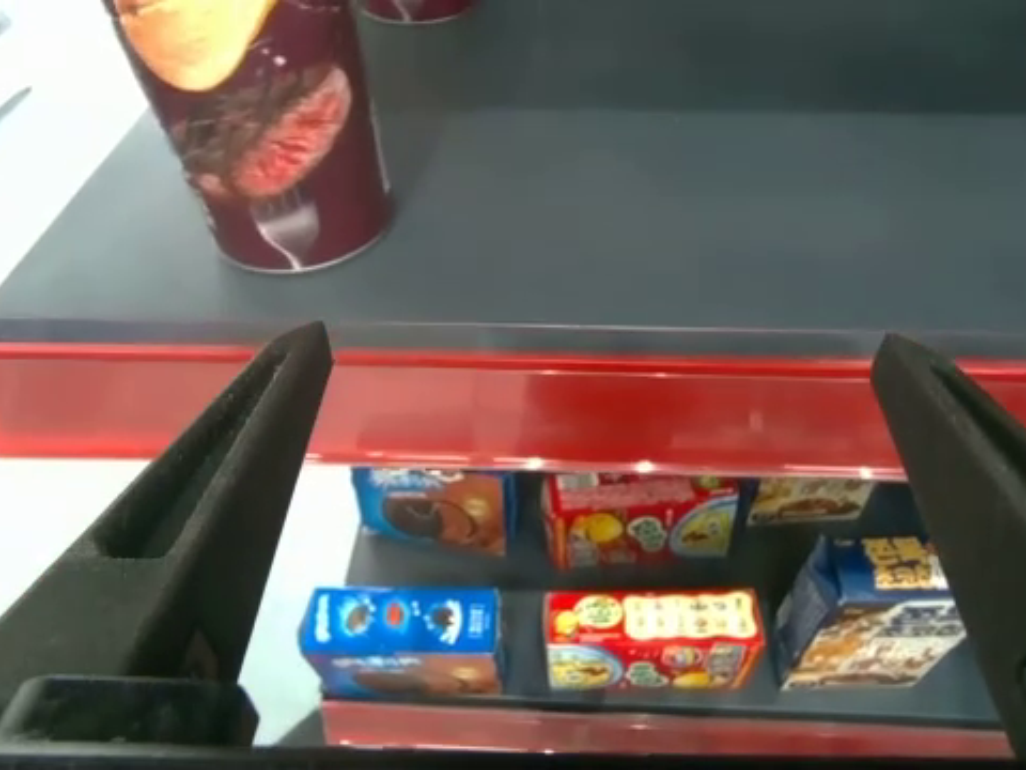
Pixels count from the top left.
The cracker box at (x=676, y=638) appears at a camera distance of 472 mm.
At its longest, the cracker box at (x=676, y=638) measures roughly 147 mm.
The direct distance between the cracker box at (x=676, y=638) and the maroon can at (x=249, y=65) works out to 419 mm.
